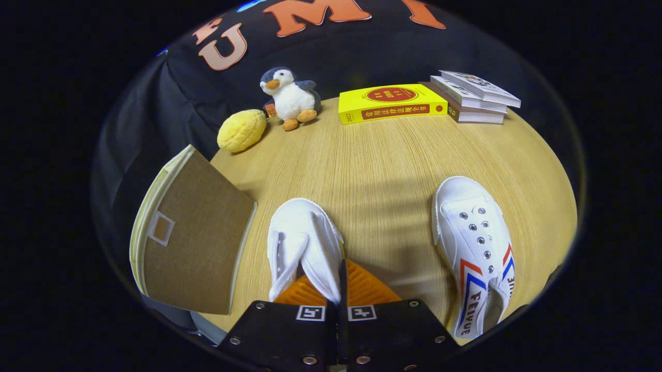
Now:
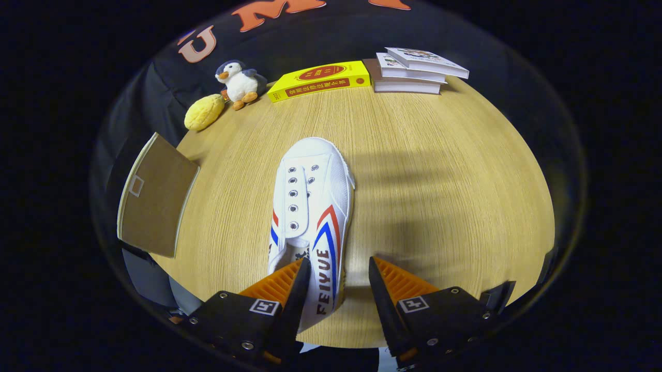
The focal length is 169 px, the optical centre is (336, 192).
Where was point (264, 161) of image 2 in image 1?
[382, 202]
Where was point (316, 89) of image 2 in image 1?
[396, 114]
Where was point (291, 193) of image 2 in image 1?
[483, 247]
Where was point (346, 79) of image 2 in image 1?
[427, 106]
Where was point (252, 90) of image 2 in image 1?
[310, 107]
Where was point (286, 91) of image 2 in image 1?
[362, 112]
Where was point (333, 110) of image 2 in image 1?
[434, 141]
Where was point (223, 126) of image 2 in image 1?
[275, 149]
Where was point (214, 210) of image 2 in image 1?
hidden
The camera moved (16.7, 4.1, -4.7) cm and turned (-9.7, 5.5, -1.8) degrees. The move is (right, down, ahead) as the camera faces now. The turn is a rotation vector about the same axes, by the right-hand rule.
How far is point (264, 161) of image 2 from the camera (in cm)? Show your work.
Match in image 1: (382, 202)
Lens distortion: too large to triangulate
Depth ~ 27.5 cm
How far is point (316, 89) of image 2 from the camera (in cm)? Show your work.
Match in image 1: (396, 114)
Lens distortion: too large to triangulate
Depth ~ 35.3 cm
